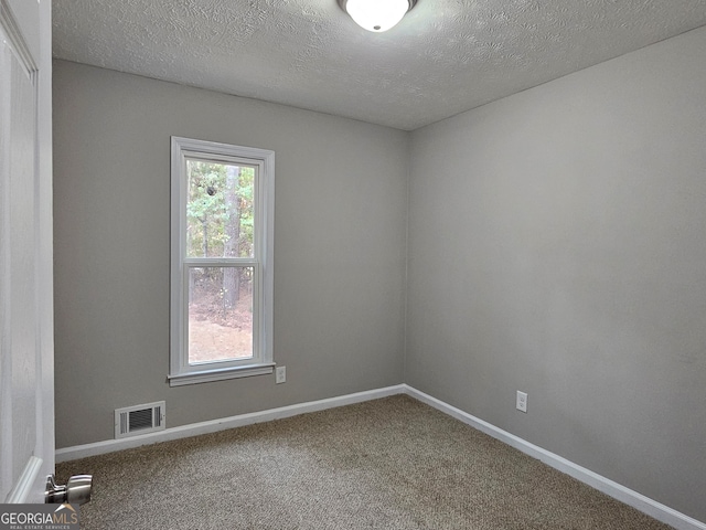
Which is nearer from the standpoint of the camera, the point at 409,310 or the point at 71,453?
the point at 71,453

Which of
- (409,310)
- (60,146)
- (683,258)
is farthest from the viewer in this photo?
(409,310)

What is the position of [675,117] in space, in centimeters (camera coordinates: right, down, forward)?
(161, -73, 211)

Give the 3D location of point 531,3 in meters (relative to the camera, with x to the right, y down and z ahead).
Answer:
(0.79, -1.16, 1.88)

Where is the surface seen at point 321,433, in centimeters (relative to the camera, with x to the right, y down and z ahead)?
(-23, 122, 306)

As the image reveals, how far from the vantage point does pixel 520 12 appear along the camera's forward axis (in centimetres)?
195

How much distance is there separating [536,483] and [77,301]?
9.71ft

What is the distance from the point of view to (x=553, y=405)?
8.81 feet

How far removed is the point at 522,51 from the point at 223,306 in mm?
2534

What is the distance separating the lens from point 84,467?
8.21 ft

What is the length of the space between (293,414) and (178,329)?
3.76 feet

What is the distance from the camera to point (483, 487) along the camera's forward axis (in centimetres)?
240

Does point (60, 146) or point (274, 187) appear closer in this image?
point (60, 146)

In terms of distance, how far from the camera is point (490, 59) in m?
2.41

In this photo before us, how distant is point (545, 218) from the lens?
108 inches

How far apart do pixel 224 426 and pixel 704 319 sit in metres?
2.97

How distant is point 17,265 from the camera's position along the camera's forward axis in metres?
0.62

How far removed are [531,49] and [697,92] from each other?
810mm

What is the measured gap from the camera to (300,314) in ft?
11.1

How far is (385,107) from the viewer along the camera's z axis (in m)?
3.26

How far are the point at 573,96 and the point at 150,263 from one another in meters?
2.88

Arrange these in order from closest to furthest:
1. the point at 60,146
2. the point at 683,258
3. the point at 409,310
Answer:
the point at 683,258 → the point at 60,146 → the point at 409,310

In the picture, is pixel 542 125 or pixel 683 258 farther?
pixel 542 125
